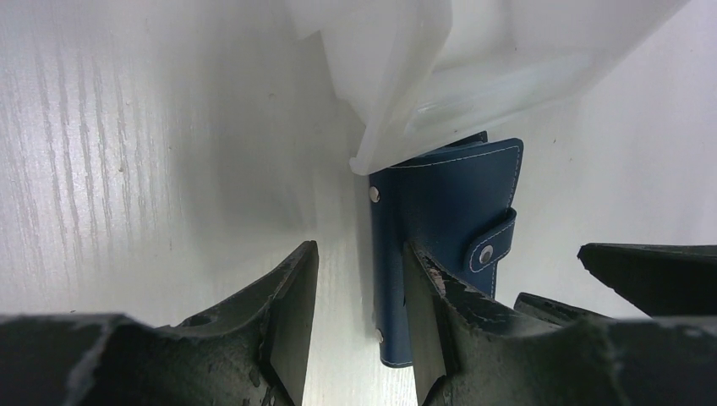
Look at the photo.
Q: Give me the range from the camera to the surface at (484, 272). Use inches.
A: 7.0
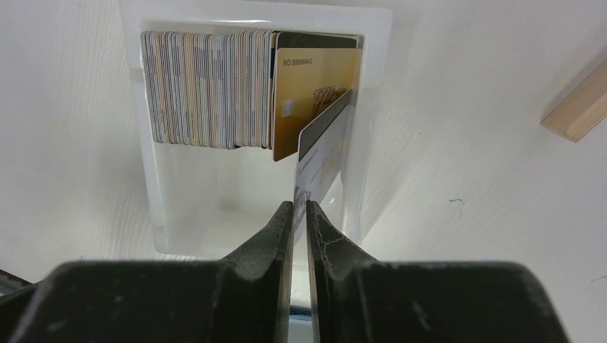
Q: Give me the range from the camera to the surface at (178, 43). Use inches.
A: 5.4
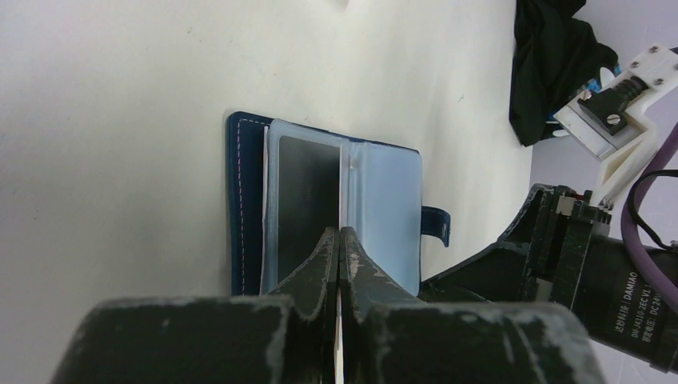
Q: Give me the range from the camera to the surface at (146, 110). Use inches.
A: 4.5
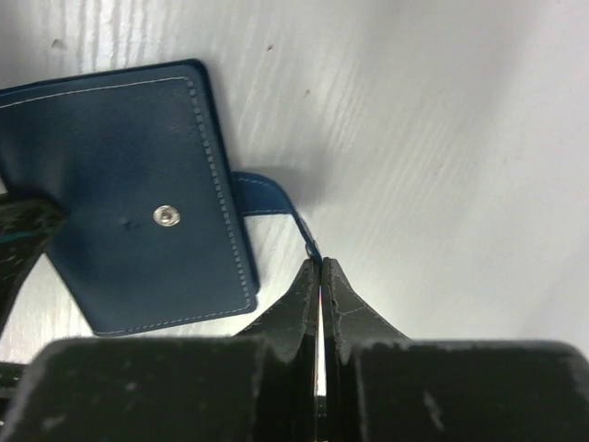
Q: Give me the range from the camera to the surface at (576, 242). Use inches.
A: 7.8
